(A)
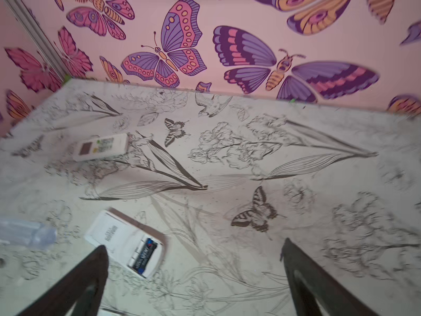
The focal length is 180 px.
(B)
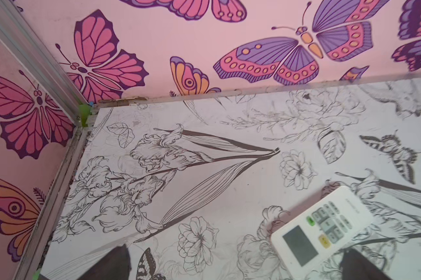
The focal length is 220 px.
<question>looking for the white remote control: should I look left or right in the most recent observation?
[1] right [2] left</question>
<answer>1</answer>
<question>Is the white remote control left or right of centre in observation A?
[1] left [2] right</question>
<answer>1</answer>
